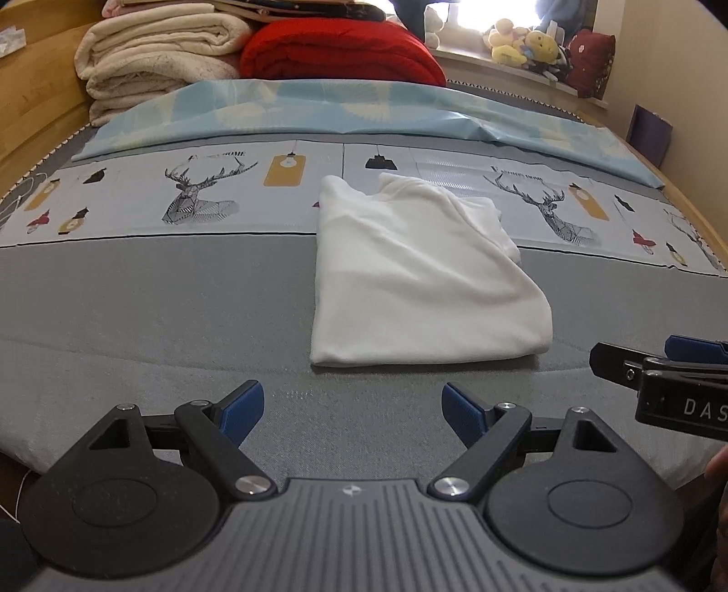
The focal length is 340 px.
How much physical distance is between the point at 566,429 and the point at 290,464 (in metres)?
0.23

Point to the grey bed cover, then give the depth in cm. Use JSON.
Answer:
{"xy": [137, 310], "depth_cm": 33.3}

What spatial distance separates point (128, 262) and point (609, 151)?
4.465ft

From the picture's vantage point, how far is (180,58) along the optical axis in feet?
2.20

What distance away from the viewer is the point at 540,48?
3.453 ft

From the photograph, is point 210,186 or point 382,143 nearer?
point 210,186

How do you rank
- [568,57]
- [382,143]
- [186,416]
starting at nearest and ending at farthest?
1. [186,416]
2. [382,143]
3. [568,57]

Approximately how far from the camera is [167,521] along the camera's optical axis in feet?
0.15

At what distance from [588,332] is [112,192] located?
837 millimetres

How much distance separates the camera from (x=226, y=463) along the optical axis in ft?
0.22

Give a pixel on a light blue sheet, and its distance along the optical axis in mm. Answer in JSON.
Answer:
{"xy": [364, 109], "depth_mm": 770}

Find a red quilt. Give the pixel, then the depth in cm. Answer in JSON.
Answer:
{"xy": [337, 50], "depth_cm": 70.9}

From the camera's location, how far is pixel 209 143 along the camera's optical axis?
64.9 centimetres

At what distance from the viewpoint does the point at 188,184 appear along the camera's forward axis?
0.52 metres

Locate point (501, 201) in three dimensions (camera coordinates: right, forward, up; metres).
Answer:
(0.250, 0.548, 0.187)

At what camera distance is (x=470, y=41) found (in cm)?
120.1

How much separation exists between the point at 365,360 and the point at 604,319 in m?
0.34

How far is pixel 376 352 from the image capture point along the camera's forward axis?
0.31 m

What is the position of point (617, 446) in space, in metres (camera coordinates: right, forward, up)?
(0.069, 0.066, -0.037)

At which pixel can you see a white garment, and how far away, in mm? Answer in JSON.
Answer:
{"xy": [419, 278], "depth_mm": 355}

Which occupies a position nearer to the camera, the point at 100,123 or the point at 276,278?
the point at 276,278
